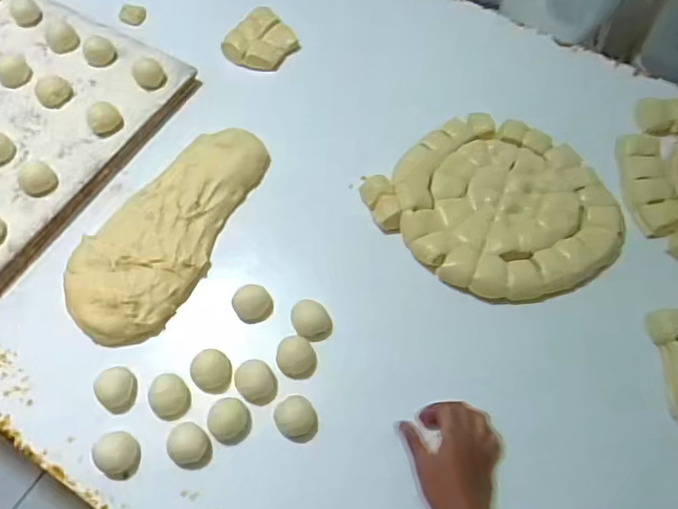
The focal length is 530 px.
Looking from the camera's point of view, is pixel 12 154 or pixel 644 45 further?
pixel 644 45

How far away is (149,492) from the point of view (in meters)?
0.635

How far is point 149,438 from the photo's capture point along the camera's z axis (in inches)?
26.09

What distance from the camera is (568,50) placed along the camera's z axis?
970 mm

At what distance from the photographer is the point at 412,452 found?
638 millimetres

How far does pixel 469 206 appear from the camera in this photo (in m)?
0.780

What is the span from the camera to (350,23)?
1.159 meters

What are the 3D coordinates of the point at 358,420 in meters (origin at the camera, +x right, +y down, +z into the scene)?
(0.025, 0.208, 0.669)

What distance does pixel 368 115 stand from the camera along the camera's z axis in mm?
1218

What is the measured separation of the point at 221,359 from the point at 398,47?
0.775m

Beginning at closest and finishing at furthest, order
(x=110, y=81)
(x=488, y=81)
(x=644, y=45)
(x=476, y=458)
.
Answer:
(x=476, y=458) < (x=110, y=81) < (x=488, y=81) < (x=644, y=45)

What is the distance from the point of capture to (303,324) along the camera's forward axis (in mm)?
697

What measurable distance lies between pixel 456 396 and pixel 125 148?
0.829 metres

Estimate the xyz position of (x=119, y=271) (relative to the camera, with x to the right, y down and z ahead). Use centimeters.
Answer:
(-29.3, 2.2, 71.2)

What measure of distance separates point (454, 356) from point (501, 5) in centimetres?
141.4

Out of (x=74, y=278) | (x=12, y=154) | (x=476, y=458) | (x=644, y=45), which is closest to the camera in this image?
(x=476, y=458)

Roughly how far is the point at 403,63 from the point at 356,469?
2.731ft

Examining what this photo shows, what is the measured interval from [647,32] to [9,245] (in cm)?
197.6

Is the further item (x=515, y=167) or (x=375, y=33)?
(x=375, y=33)

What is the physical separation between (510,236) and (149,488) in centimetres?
57.4

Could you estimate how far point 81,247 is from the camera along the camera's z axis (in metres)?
0.735

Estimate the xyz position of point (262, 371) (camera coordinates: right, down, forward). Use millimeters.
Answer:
(-98, 151, 687)

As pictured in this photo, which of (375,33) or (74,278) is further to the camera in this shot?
(375,33)
